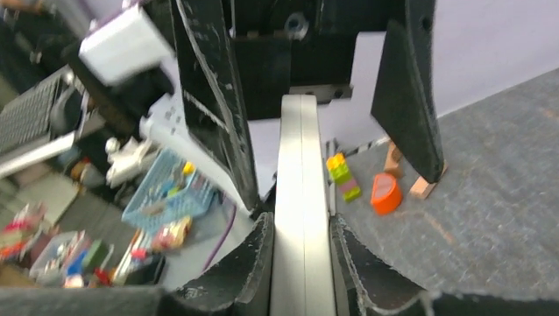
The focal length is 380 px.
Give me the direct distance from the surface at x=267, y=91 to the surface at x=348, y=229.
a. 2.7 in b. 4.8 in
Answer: b
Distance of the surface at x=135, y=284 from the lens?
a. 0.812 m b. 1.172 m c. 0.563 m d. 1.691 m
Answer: a
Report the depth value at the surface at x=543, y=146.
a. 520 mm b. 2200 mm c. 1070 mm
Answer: a
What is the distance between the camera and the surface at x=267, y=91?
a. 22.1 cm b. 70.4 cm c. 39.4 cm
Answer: a
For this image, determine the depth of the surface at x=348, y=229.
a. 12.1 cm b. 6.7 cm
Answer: a
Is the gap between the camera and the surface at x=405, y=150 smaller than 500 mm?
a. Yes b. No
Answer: a
